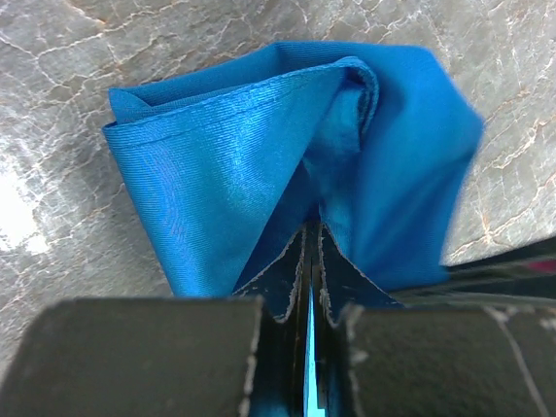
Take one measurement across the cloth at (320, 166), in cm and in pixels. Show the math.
Physical size ~ 11.1 cm
Edge pixels: (122, 174), (471, 160)
Size in the image = sqrt((471 - 122)**2 + (174 - 160)**2) = 349 px
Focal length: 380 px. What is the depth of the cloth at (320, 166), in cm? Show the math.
Distance from the camera = focal length * physical size / size in the image = 380 * 11.1 / 349 = 12.1 cm
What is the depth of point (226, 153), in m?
0.105
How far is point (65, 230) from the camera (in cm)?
11.4
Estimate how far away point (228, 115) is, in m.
0.102
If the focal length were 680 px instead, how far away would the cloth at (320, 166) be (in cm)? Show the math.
Distance from the camera = focal length * physical size / size in the image = 680 * 11.1 / 349 = 21.6 cm
